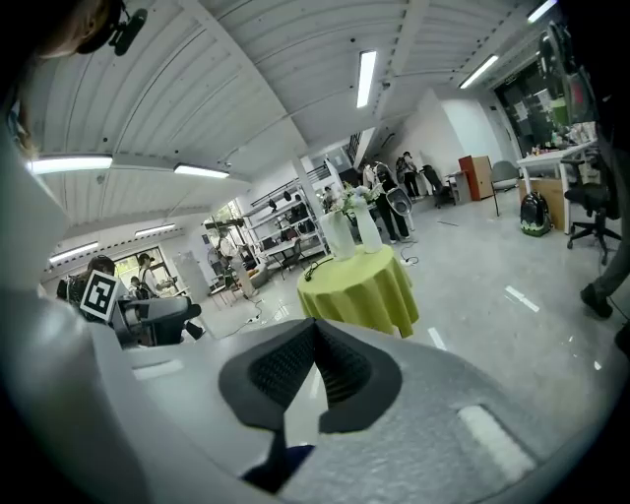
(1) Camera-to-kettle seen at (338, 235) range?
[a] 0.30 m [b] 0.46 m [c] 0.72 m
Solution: c
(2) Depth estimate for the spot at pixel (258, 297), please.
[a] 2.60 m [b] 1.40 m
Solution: a
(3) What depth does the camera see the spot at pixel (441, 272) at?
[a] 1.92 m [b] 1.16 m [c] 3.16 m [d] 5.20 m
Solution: b
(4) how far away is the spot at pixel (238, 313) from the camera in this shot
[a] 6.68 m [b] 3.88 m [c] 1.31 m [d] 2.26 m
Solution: d
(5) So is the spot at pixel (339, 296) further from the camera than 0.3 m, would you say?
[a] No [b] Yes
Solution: b
